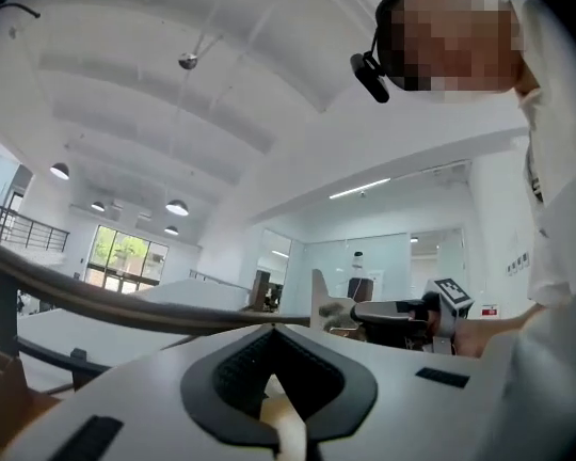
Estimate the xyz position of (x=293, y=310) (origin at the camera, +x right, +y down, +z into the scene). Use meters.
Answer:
(0.180, 2.062, 3.893)

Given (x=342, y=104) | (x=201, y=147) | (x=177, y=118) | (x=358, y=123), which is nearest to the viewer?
(x=358, y=123)

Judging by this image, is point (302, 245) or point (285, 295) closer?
point (285, 295)

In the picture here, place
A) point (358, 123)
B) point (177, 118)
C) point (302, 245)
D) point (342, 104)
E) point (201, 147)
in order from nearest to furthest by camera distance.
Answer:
point (358, 123), point (342, 104), point (177, 118), point (201, 147), point (302, 245)

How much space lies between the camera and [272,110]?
94.27 inches

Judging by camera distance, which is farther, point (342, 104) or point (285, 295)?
point (285, 295)

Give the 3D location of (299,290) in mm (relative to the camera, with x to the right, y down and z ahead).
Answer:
(309, 1567, 4017)

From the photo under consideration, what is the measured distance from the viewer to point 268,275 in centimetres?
216.1

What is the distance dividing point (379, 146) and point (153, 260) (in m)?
7.75

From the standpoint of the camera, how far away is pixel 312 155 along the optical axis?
6.485 ft

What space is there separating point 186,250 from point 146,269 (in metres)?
1.90

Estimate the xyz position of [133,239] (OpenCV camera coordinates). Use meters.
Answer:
(-6.248, 0.259, 4.883)

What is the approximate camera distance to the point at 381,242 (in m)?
2.95

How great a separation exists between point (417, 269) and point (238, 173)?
6188mm

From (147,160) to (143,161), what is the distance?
18.9cm

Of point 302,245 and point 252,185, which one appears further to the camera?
point 302,245

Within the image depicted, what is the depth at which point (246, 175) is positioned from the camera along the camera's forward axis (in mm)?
3705

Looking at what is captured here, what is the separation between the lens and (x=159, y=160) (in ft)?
10.90

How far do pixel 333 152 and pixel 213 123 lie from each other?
230.2 cm

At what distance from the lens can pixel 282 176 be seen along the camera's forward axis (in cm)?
236.9

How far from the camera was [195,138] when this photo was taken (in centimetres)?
286.8

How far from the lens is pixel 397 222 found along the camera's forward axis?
9.183 ft

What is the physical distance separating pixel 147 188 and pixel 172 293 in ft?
15.90
